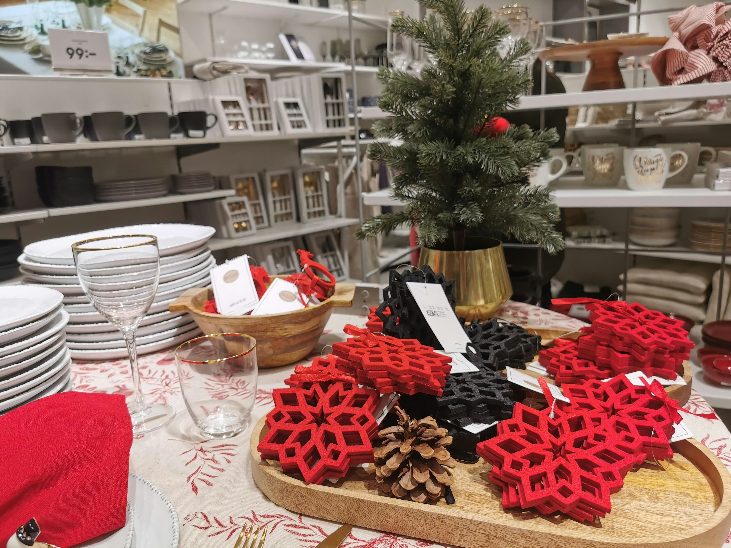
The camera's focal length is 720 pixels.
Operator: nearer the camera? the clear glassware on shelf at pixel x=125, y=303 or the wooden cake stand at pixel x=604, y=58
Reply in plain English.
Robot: Of the clear glassware on shelf at pixel x=125, y=303 and the wooden cake stand at pixel x=604, y=58, the one in front from the camera's view is the clear glassware on shelf.
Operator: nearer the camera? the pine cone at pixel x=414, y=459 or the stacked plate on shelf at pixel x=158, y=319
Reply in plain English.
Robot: Of the pine cone at pixel x=414, y=459 and the stacked plate on shelf at pixel x=158, y=319, the one in front from the camera's view is the pine cone.
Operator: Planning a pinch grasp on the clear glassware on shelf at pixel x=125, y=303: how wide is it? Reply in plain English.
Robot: The width across the clear glassware on shelf at pixel x=125, y=303 works out to 72 millimetres.
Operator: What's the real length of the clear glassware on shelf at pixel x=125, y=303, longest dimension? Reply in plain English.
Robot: The maximum extent of the clear glassware on shelf at pixel x=125, y=303 is roughly 234 millimetres.
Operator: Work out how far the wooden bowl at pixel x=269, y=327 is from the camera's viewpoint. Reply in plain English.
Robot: In camera coordinates, the wooden bowl at pixel x=269, y=327 has a depth of 950 millimetres.
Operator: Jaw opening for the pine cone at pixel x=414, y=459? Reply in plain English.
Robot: In reality, the pine cone at pixel x=414, y=459 is 72 millimetres wide.
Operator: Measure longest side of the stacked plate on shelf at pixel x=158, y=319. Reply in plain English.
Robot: Judging from the image, the stacked plate on shelf at pixel x=158, y=319 is about 273 millimetres long.
